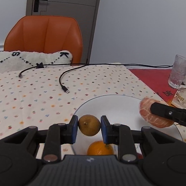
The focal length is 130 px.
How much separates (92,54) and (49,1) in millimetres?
889

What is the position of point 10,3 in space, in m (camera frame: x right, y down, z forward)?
(-0.883, -0.947, 0.995)

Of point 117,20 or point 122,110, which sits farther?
point 117,20

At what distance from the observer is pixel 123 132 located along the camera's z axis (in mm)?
94

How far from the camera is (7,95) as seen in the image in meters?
0.28

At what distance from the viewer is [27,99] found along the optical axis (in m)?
0.28

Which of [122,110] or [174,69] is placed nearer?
[122,110]

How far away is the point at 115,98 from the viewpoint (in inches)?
11.03

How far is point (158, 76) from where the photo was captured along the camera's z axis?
534mm

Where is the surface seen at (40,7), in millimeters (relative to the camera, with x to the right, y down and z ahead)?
(-570, -933, 1171)

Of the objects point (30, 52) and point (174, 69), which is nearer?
point (174, 69)

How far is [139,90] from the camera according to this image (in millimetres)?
397

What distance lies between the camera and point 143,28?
3.088ft

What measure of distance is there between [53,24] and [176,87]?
2.371ft

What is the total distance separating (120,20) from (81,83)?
1077 millimetres

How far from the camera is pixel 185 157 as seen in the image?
0.05 metres

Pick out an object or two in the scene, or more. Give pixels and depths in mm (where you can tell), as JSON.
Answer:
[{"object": "small brown round fruit", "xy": [89, 124], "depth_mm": 137}, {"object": "glass", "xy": [179, 71]}, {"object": "orange chair", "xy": [44, 38], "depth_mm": 715}, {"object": "flowered cloth", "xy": [1, 96], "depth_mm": 269}, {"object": "white plate", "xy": [115, 105], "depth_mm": 276}]

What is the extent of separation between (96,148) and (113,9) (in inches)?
55.89
